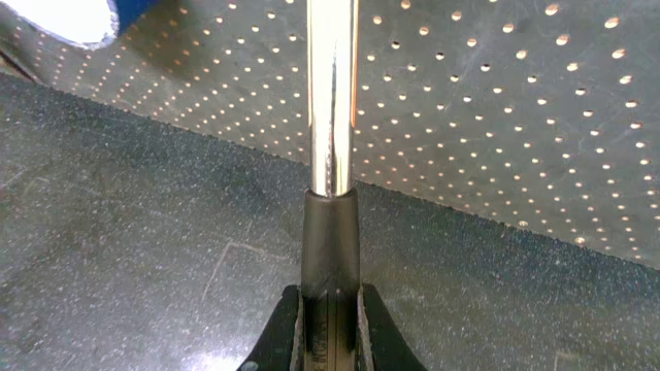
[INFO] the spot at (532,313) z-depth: 295 mm
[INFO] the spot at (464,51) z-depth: 184 mm
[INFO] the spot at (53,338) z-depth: 288 mm
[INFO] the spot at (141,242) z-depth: 321 mm
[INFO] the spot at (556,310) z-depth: 296 mm
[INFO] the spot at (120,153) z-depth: 358 mm
